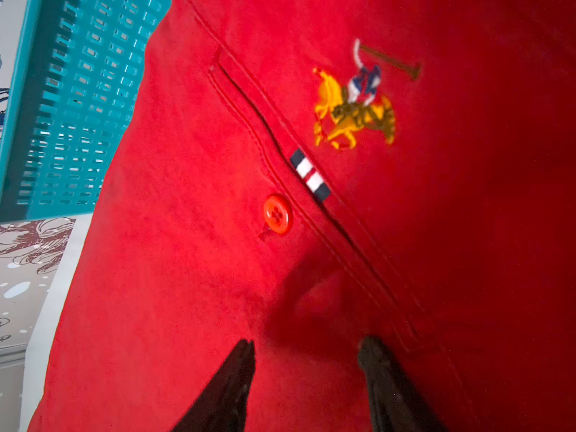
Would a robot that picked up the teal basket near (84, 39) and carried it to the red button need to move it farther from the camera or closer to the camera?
closer

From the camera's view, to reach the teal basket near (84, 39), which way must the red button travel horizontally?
left

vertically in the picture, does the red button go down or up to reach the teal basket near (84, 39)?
up

